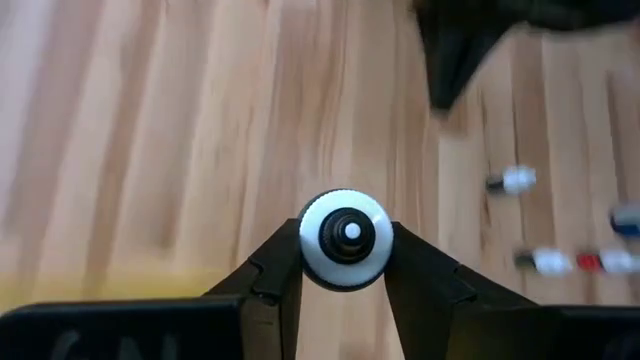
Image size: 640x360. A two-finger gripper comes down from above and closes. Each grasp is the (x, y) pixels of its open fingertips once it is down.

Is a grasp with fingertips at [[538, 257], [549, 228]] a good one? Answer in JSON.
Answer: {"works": false, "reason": "finger_hits_object"}

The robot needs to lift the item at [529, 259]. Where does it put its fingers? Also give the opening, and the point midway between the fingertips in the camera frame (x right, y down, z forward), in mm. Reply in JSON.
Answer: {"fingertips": [[515, 285], [546, 238]], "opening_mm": 58, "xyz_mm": [192, 72, 295]}

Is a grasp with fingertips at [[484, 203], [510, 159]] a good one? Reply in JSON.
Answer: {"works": true}

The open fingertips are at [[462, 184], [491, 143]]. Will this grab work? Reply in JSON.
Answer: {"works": false, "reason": "misses"}

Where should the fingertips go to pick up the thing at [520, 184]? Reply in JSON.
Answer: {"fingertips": [[495, 164], [507, 203]]}

